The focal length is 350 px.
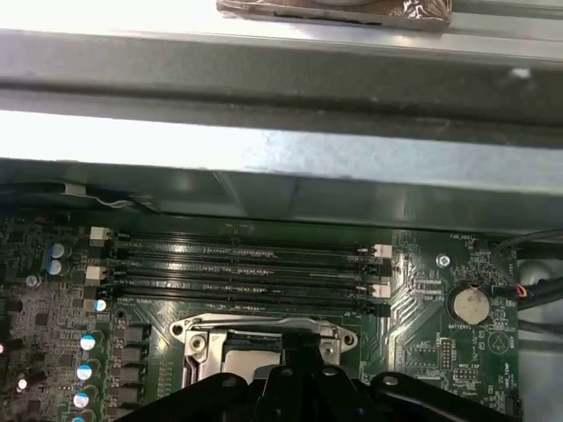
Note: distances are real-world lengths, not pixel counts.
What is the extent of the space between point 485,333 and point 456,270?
3.8cm

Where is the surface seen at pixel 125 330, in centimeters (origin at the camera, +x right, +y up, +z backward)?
(-8.1, -6.1, -18.3)

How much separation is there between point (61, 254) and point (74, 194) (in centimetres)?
4.7

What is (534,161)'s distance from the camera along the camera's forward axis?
0.166ft

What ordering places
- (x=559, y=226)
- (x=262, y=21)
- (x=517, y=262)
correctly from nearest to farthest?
(x=559, y=226) < (x=517, y=262) < (x=262, y=21)

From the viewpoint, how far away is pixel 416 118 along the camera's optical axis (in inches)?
2.00

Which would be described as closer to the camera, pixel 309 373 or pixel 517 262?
pixel 309 373

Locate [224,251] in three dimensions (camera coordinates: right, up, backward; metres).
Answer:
(-0.030, -0.020, -0.194)

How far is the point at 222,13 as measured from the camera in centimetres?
23.7

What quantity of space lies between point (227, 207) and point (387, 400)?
0.11m

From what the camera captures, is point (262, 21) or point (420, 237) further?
point (262, 21)

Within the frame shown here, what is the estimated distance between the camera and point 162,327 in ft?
0.62

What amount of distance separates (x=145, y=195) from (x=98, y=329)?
3.24 inches

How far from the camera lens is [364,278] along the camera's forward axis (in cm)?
18.9

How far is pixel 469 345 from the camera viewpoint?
0.633 feet

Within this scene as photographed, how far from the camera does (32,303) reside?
18.9cm

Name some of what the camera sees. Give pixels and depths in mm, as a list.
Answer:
- case wall [265,149]: 50 mm

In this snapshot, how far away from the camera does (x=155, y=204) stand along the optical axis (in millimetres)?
183
